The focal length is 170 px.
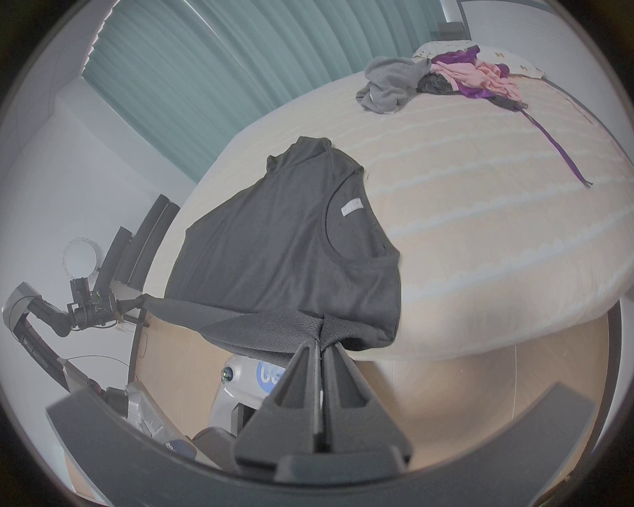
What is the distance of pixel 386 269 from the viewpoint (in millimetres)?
173

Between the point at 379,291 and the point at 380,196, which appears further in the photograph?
the point at 380,196

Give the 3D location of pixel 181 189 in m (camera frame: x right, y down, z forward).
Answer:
(-1.990, -0.933, 2.022)

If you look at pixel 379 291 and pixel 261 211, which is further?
pixel 261 211

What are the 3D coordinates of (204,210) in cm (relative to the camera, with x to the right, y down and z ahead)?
(-41.7, -16.1, 55.6)

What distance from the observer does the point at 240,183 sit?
498 millimetres

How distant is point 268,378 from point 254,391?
0.198 ft

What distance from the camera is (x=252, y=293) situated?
24.2 centimetres

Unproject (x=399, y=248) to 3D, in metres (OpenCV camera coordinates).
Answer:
(0.094, -0.005, 0.182)

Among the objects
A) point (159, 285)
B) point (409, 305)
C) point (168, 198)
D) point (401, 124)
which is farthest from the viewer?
point (168, 198)

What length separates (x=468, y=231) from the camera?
0.496ft

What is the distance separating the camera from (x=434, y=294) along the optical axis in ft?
0.475

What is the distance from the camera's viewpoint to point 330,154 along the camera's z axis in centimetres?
31.5

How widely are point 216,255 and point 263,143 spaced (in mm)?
532

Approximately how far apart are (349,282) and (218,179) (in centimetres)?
77.2

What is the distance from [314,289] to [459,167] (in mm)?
268

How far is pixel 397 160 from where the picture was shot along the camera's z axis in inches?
9.65

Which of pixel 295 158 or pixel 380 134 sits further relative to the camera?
pixel 295 158

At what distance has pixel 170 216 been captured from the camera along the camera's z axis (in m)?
1.743

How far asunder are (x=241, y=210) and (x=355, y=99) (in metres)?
0.545

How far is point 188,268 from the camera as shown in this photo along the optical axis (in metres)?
0.389

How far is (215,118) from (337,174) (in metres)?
2.077

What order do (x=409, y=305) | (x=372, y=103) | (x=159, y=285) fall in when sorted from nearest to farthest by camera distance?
(x=409, y=305)
(x=372, y=103)
(x=159, y=285)
